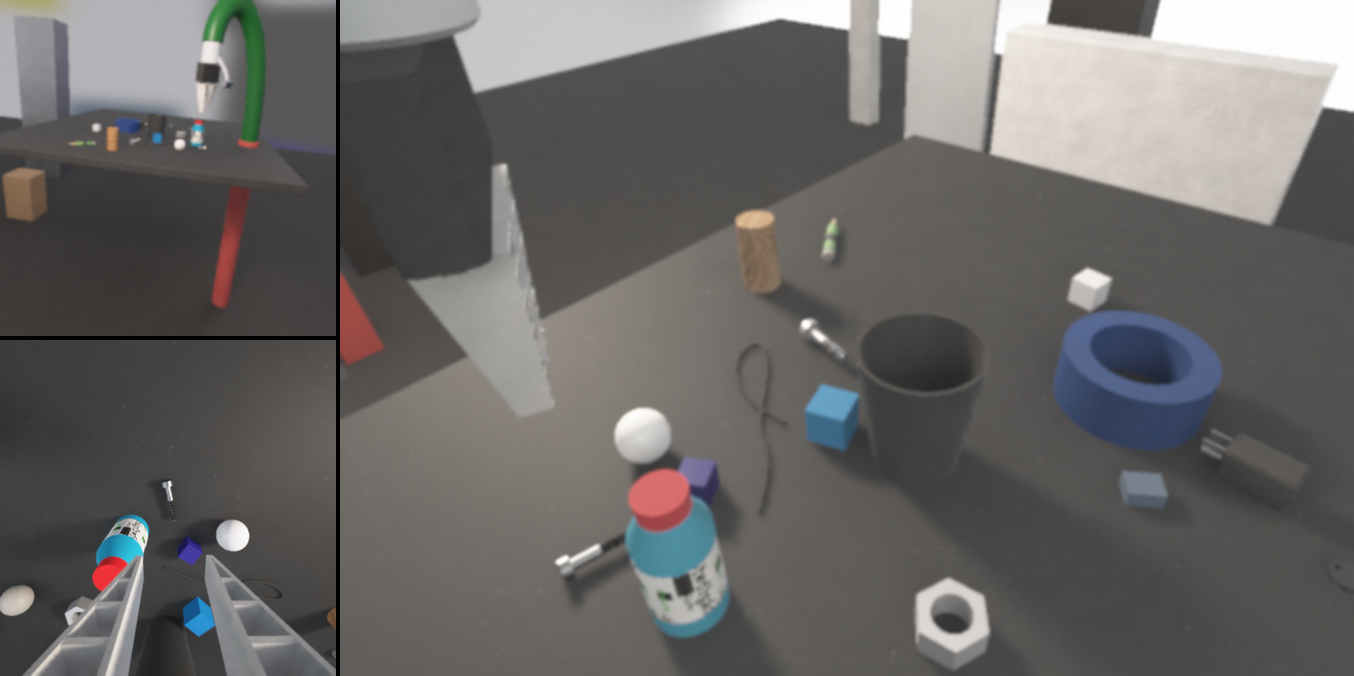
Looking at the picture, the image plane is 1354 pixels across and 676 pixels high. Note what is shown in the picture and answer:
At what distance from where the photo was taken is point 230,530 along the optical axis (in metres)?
0.23

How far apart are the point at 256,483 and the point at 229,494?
3.7 cm

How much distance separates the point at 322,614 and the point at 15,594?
18.35 inches

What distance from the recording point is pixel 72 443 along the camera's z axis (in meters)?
0.23

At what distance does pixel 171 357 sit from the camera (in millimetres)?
201

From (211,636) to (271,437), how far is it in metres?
0.32

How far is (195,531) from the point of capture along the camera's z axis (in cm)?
26.3

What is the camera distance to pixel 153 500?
249mm

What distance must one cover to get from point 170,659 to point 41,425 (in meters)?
0.32

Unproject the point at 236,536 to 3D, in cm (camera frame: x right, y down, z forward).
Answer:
(8.0, 3.4, 22.2)

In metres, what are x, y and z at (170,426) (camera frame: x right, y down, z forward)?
(0.003, -0.095, 0.222)

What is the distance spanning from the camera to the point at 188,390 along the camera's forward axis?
210 mm

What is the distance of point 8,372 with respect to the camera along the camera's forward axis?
0.21 metres

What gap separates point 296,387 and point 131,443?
7.62 inches

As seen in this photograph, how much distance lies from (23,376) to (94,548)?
8.55 inches

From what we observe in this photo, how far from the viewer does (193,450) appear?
9.05 inches

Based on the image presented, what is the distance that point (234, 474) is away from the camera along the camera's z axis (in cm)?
23.8

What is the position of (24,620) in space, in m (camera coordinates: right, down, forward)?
(-0.235, 0.184, 0.314)
